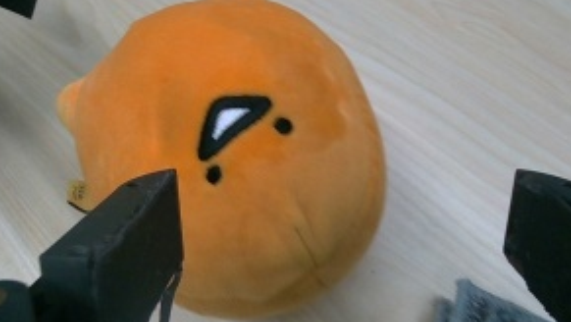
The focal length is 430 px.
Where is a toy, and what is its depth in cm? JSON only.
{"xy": [236, 142], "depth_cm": 13.2}
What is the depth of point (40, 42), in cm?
29.2
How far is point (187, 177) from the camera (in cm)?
13.5
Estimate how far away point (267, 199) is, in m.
0.130
